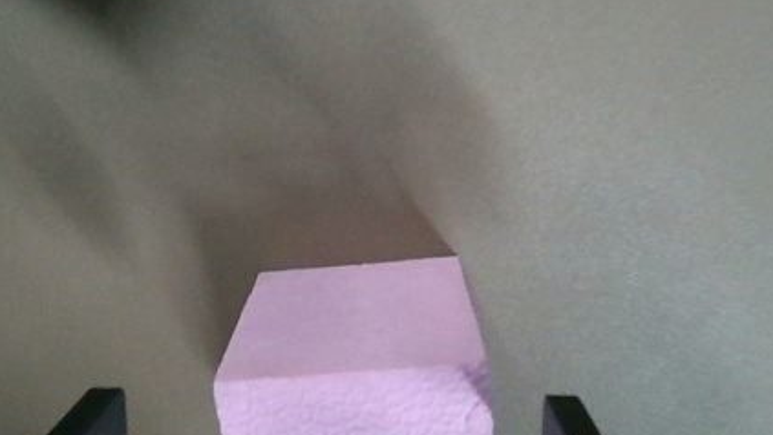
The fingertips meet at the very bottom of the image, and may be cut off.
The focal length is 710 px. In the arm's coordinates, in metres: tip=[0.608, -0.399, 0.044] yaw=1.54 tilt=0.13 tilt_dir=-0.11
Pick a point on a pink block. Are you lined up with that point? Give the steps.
Pink block: pixel (351, 379)
Spot straight below the gripper: (335, 431)
Offset right in the image ≈ 0.005 m
Offset up in the image ≈ 0.020 m
Image right, in the arm's axes = (cos(yaw), sin(yaw)) = (cos(1.54), sin(1.54)) = (0.031, 1.000)
Image up, in the arm's axes = (-sin(yaw), cos(yaw)) = (-1.000, 0.031)
Move = offset right × image right + offset up × image up = 0.005 × (0.031, 1.000) + 0.020 × (-1.000, 0.031) = (-0.020, 0.006) m
Goal = tip + move = (0.608, -0.399) + (-0.020, 0.006) = (0.588, -0.393) m
Length of the move = √((-0.020)² + 0.006²) = 0.021 m
Lined up (within 0.02 m)? 0.021 ≥ 0.02, so no
